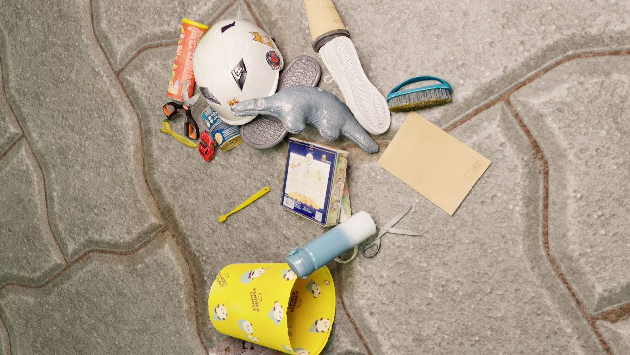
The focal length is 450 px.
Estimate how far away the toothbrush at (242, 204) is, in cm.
125.2
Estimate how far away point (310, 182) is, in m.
1.08
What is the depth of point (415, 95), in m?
0.98
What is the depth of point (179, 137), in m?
1.30
